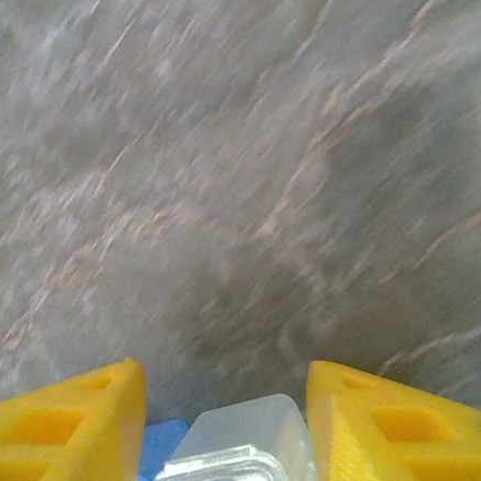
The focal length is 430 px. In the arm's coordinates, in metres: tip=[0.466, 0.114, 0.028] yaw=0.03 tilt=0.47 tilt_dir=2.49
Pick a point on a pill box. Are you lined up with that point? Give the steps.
Pill box: at (237, 443)
Spot straight below the gripper: (237, 366)
Gap right in the picture ~ 0.004 m
Gap up in the picture ~ -0.011 m
Picture right, in the arm's axes = (cos(yaw), sin(yaw)) = (cos(0.03), sin(0.03)) = (1.000, 0.030)
Picture up, in the arm's axes = (-sin(yaw), cos(yaw)) = (-0.030, 1.000)
Move = gap right * picture right + gap up * picture up = 0.004 * (1.000, 0.030) + (-0.011) * (-0.030, 1.000) = (0.004, -0.011) m
Goal = tip + move = (0.466, 0.114) + (0.004, -0.011) = (0.470, 0.103) m
Length of the move = sqrt(0.004**2 + (-0.011)**2) = 0.012 m
Lined up (within 0.02 m)? 0.012 < 0.02, so yes
